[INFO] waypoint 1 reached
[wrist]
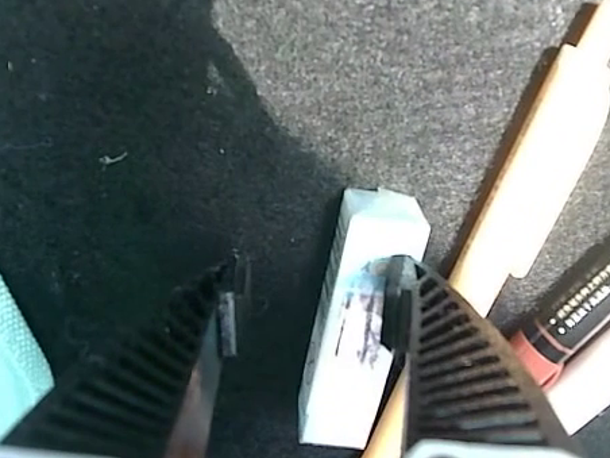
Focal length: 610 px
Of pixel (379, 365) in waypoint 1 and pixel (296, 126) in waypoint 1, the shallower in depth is pixel (296, 126) in waypoint 1.
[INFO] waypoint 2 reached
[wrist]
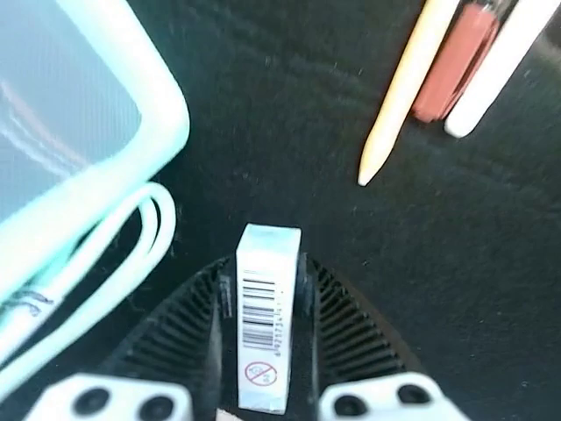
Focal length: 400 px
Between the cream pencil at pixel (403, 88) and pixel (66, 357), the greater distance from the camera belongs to pixel (66, 357).
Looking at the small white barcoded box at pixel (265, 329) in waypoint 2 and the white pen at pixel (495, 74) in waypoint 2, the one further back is the white pen.
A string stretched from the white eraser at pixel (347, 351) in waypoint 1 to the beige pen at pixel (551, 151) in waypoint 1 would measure seven centimetres.
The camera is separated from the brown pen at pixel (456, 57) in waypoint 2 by sixteen centimetres.
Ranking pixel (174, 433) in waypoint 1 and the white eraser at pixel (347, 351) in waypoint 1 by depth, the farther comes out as the white eraser at pixel (347, 351) in waypoint 1.
